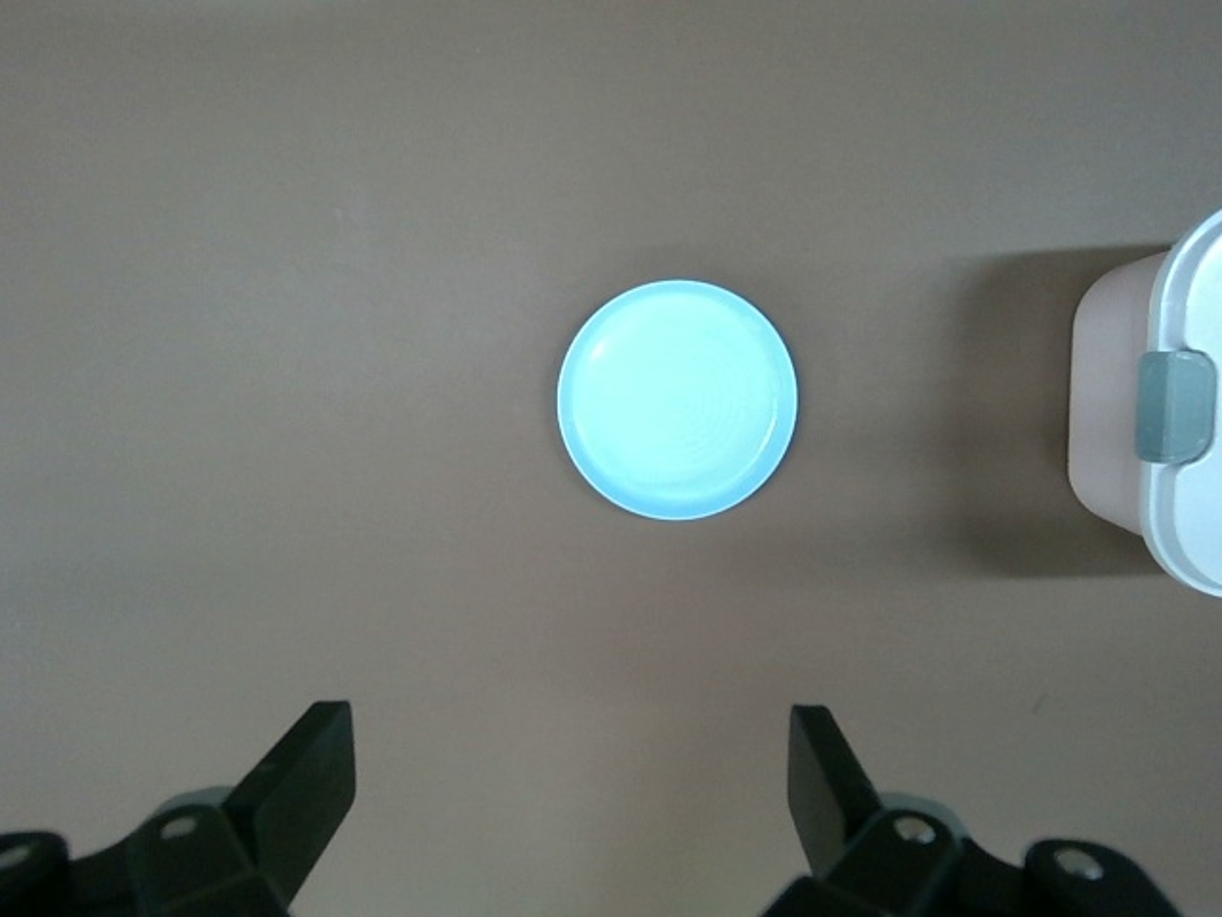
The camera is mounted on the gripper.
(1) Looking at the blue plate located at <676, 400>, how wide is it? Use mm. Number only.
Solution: 185
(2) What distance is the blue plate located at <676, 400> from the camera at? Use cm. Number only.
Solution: 58.8
